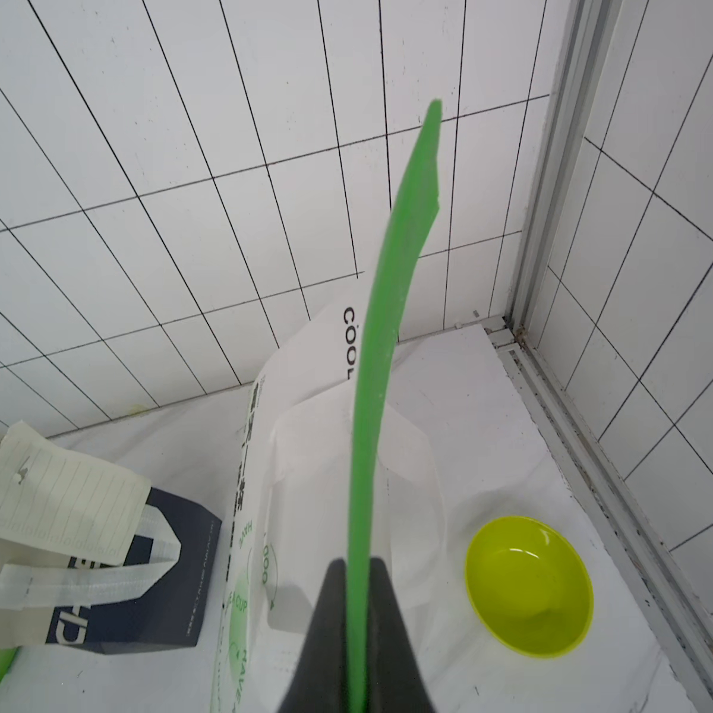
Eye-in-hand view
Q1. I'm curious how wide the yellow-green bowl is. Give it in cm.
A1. Approximately 11.0 centimetres

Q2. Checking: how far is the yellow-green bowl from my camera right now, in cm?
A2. Approximately 41.0 centimetres

